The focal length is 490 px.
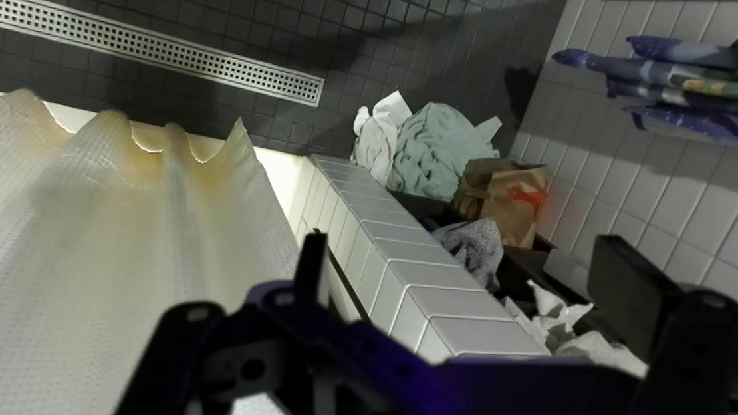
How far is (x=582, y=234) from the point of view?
1.190 m

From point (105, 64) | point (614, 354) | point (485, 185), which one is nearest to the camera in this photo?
point (614, 354)

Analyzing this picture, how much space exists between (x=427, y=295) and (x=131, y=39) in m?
0.853

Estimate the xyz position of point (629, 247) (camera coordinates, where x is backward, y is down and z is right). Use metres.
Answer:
(-0.145, 0.012, 0.078)

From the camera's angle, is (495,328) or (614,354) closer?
(495,328)

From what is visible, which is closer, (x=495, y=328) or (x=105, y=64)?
(x=495, y=328)

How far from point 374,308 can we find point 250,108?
66.5cm

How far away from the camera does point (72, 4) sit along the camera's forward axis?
3.268 feet

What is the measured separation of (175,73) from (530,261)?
935 millimetres

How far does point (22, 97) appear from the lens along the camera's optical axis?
95.8cm

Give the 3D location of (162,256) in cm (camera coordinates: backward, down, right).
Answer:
(-61.5, 6.1, -25.9)

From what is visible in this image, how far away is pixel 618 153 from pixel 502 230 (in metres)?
0.320

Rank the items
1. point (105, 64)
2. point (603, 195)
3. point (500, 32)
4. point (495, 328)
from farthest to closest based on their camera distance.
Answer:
point (500, 32) > point (603, 195) > point (105, 64) > point (495, 328)

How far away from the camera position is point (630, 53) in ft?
3.774

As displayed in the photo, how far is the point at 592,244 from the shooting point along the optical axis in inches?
45.65

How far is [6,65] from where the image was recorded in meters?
1.001

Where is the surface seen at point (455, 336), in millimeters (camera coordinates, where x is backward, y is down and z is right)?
(-610, 161, 108)

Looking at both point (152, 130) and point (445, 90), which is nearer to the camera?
point (152, 130)

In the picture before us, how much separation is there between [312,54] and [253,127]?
9.25 inches

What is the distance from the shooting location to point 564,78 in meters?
1.348

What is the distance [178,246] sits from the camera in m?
0.635

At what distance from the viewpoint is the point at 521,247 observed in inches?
47.36

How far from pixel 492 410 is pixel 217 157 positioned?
1.099 meters
